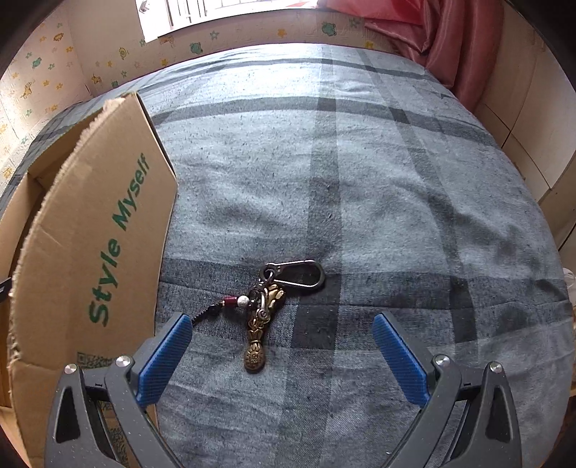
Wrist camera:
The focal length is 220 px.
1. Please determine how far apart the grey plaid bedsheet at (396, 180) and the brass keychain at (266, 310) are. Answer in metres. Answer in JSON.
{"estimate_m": 0.168}
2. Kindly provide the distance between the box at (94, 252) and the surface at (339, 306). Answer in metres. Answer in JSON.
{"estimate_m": 0.153}
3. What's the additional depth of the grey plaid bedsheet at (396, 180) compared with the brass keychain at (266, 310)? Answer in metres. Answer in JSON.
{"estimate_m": 0.046}
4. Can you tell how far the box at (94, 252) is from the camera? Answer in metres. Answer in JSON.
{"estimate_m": 0.088}
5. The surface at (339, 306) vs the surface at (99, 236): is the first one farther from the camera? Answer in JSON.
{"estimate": true}
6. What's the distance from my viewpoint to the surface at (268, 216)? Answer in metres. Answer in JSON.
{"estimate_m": 0.178}
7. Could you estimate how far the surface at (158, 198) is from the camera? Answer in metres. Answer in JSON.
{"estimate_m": 0.164}
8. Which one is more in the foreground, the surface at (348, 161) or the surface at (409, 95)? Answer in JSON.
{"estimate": "surface at (348, 161)"}
